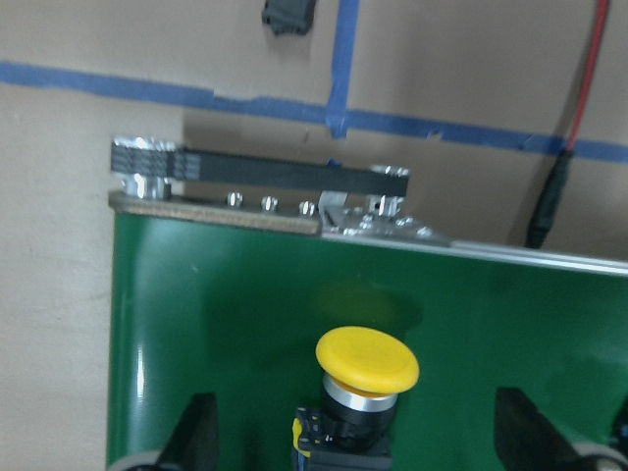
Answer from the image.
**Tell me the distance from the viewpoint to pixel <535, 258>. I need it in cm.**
18.7 cm or so.

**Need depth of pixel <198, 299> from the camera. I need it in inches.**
It's about 6.9 in away.

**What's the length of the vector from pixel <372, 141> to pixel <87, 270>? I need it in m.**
0.167 m

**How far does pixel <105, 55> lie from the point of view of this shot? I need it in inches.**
Roughly 8.6 in from the viewpoint.

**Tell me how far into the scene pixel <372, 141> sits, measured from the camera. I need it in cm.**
Estimated at 24.0 cm.

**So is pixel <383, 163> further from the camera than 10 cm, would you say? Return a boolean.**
true

